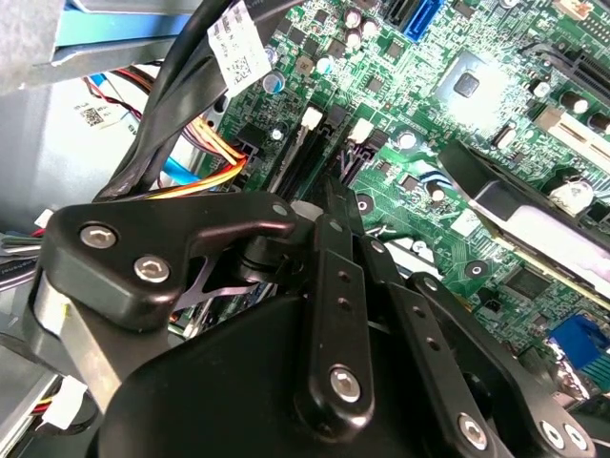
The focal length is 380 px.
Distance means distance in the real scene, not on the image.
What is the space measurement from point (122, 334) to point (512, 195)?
0.11 meters

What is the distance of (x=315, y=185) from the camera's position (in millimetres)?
180

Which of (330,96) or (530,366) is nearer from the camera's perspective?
(330,96)

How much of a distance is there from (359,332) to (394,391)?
0.046ft

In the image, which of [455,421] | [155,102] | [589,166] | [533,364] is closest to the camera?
[455,421]

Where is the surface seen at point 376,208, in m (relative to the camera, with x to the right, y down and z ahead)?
(0.037, -0.009, 0.193)

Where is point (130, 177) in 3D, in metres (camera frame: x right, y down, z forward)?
(-0.061, -0.017, 0.132)

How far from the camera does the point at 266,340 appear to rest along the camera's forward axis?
0.08 meters

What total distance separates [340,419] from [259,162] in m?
0.14

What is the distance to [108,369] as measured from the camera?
0.215ft

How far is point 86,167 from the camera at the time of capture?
0.695 feet

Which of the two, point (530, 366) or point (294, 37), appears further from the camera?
point (530, 366)

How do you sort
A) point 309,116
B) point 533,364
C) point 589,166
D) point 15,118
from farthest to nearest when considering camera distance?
point 533,364
point 15,118
point 589,166
point 309,116

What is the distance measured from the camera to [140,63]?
11.2 cm

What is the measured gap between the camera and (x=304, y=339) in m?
0.08

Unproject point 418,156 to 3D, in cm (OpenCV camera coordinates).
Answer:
(5.4, -3.3, 17.8)

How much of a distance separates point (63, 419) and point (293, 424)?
6.26 inches

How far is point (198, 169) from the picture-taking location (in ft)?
0.63

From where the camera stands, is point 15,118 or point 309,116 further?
point 15,118

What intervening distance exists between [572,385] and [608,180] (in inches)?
4.64

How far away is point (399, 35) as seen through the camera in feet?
0.50

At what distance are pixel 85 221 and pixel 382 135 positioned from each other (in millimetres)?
116

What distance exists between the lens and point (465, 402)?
2.87 inches
